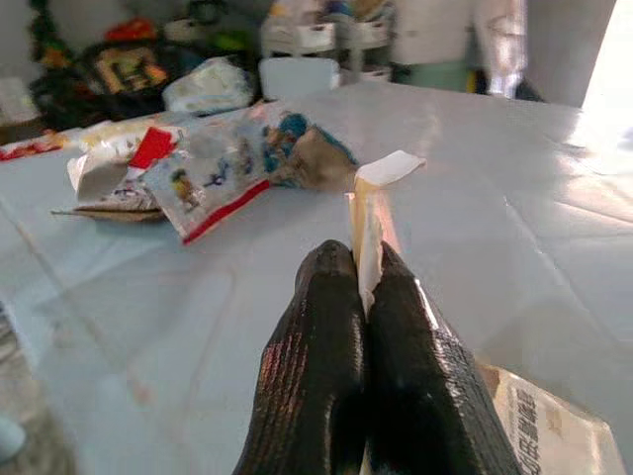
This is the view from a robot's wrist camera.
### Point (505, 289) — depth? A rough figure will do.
10in

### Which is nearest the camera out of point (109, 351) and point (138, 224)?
point (109, 351)

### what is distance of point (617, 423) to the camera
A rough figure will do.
7in

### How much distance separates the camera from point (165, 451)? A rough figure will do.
7in

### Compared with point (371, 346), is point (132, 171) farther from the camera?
yes

